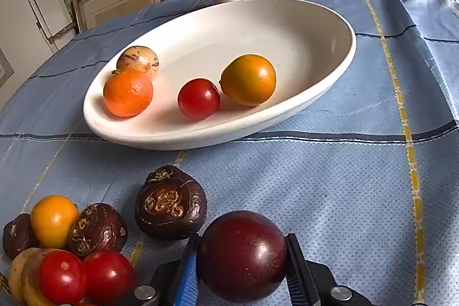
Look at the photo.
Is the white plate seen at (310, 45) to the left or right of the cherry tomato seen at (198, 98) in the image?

Right

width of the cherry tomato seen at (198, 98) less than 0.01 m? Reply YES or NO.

NO

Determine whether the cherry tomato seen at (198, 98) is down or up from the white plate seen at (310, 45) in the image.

Down

